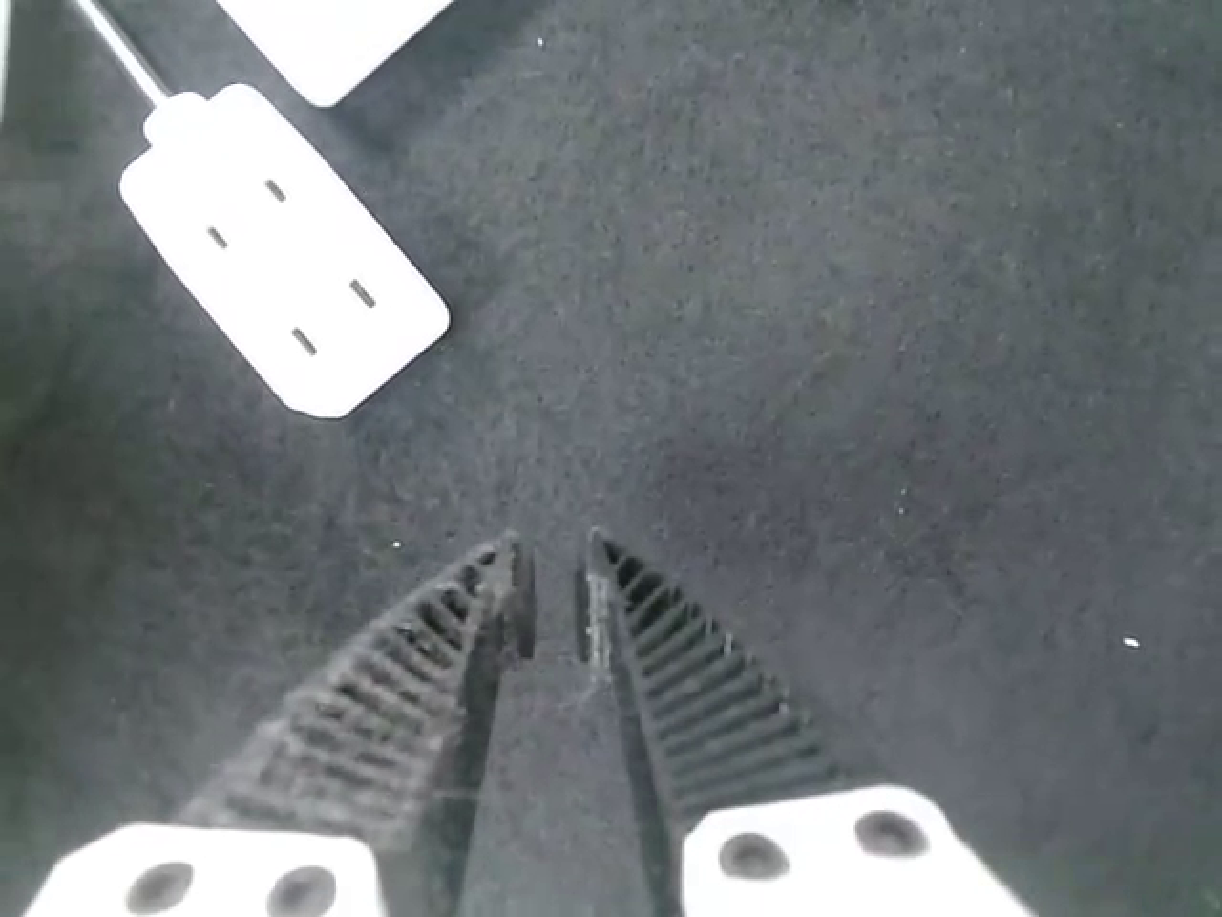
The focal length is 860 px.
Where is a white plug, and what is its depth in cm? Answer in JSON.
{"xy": [249, 214], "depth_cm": 14.2}
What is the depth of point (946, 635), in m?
0.164
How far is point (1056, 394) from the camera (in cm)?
16.1
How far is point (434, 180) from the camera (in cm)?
15.5
